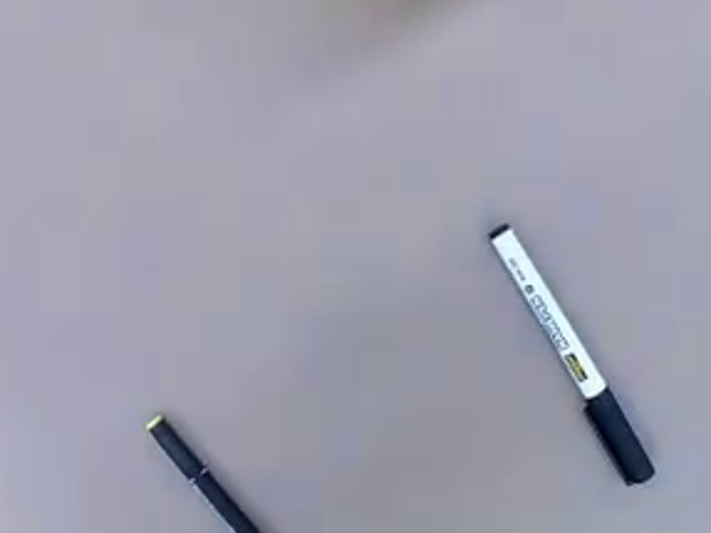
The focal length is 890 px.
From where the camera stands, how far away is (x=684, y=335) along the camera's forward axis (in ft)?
1.305

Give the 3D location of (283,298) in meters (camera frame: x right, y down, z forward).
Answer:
(-0.033, 0.014, 0.413)

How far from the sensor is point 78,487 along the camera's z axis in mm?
436

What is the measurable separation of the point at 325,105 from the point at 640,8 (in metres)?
0.147

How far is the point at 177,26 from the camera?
401mm

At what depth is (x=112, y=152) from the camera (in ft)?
1.349

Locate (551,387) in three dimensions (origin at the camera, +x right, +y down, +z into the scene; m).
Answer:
(0.091, 0.056, 0.407)

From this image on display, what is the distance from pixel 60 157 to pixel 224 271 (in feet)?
0.321

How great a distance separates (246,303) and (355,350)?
0.182ft

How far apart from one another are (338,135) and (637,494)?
0.731 feet

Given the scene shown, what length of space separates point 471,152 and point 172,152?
136mm

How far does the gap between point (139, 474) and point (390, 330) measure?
146mm

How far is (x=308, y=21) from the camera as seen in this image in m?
0.396

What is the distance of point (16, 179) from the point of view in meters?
0.417

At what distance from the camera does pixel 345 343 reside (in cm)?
41.3

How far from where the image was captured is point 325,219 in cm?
40.7

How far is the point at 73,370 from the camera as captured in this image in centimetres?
42.7

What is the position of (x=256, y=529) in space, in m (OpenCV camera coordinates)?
(-0.050, 0.127, 0.425)
